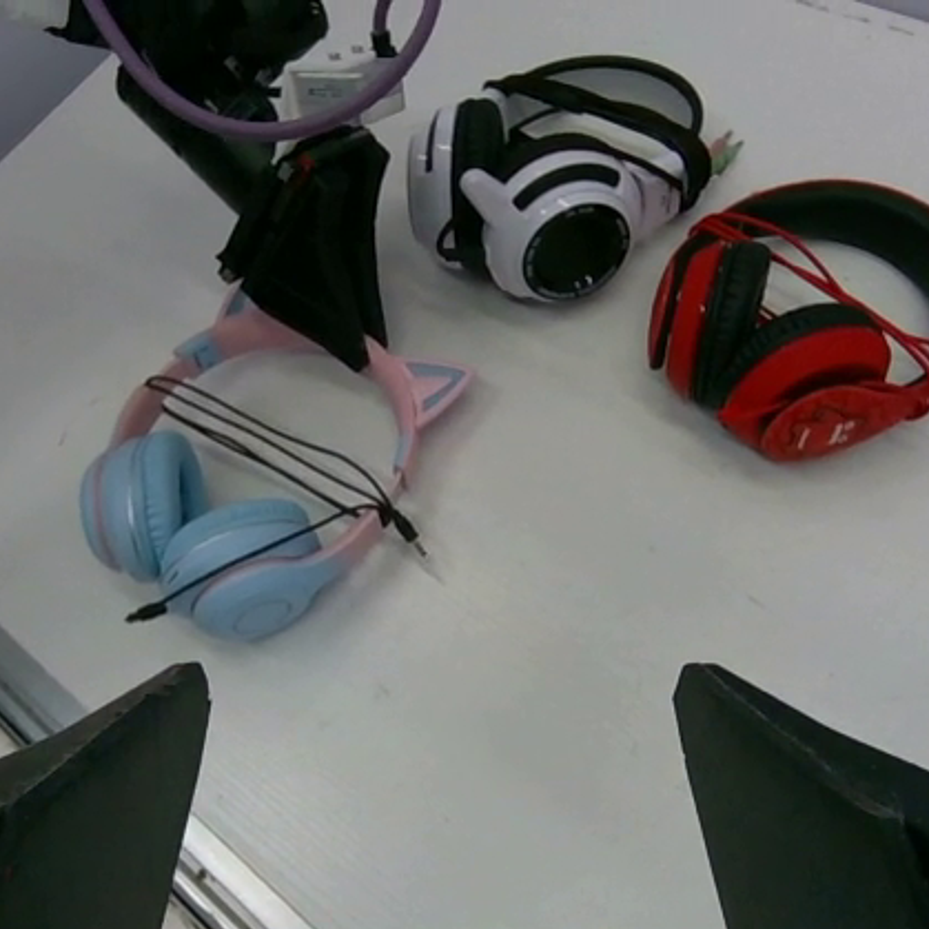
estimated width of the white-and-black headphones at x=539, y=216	7.0 inches
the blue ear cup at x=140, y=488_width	2.4 inches
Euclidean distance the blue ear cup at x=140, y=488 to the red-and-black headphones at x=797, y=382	13.3 inches
